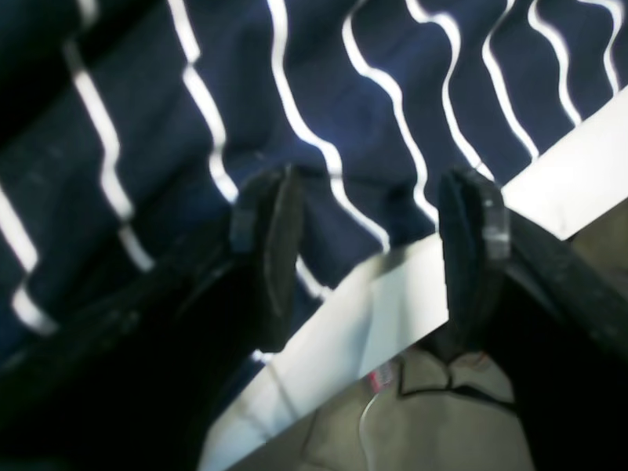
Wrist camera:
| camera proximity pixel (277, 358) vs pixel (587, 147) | pixel (277, 358) |
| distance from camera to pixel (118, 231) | 0.111 metres |
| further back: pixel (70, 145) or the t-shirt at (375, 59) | the t-shirt at (375, 59) |
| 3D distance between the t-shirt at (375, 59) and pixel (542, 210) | 0.086 metres |
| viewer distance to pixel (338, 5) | 0.114 metres |
